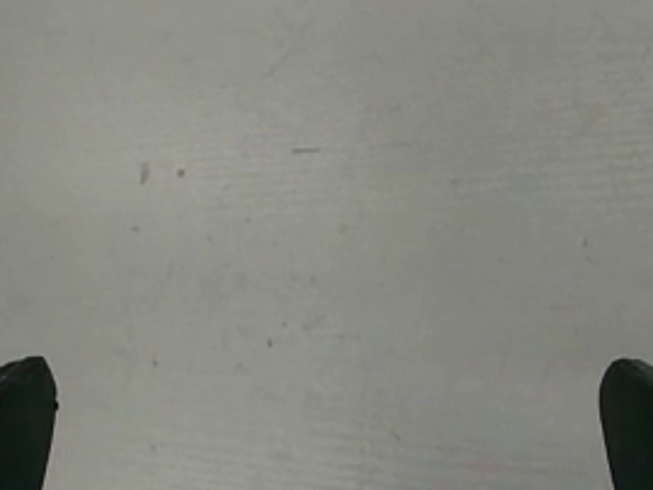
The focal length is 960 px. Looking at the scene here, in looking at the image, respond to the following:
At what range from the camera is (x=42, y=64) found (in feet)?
1.187

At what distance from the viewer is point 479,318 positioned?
0.299m

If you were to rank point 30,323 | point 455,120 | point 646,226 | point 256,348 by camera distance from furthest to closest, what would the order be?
point 30,323, point 256,348, point 455,120, point 646,226

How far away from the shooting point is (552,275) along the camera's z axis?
0.955 feet

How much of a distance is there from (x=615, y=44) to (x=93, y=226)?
19.2cm

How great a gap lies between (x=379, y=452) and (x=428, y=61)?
12.7 cm

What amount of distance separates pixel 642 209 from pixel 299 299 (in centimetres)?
11.4

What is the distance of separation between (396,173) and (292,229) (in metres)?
0.041

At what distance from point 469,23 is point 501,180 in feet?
0.167

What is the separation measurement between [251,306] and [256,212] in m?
0.032

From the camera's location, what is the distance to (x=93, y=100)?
35.3cm

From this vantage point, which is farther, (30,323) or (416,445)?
(30,323)

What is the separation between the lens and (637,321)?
0.282m

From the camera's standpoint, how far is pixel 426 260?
306 mm

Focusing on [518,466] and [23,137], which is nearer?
[518,466]

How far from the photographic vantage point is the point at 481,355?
29.9 centimetres

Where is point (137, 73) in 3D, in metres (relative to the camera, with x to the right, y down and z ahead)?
(-0.068, -0.062, 0.346)

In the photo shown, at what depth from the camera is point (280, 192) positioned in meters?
0.325

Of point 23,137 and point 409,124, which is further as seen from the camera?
point 23,137

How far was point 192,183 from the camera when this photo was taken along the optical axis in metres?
0.338

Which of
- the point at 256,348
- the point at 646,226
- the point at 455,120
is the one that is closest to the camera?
the point at 646,226

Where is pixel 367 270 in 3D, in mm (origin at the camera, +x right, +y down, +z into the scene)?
(14, 8, 313)

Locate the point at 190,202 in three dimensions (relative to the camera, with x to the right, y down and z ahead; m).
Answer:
(-0.048, -0.015, 0.338)
